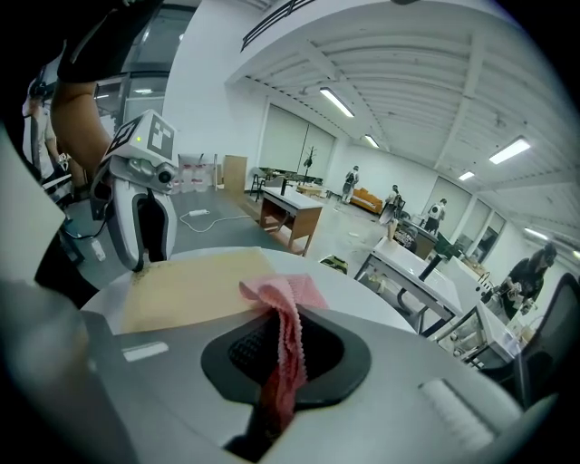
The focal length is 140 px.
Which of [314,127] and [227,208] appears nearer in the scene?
[227,208]

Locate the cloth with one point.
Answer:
(285, 307)

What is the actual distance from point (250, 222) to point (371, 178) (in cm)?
595.4

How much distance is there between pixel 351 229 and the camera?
3.292 metres

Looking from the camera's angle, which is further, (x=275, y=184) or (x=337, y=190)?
(x=337, y=190)

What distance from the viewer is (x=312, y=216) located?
59.17 inches

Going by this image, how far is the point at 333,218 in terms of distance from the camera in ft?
12.184

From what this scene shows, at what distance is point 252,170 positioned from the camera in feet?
12.068

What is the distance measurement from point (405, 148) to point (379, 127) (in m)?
1.566

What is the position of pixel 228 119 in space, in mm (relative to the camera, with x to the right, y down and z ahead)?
(-1440, -2731, 2480)

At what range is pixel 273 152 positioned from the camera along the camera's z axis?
390.1cm

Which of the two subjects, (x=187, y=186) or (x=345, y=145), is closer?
(x=187, y=186)

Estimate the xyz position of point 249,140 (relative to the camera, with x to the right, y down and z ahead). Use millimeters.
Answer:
(-1078, -2517, 3143)

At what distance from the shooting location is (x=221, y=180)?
3165 millimetres

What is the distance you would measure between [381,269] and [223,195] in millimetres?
2815

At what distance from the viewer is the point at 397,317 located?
172 mm

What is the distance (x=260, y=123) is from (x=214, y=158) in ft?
5.435

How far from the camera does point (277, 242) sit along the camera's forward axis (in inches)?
62.53
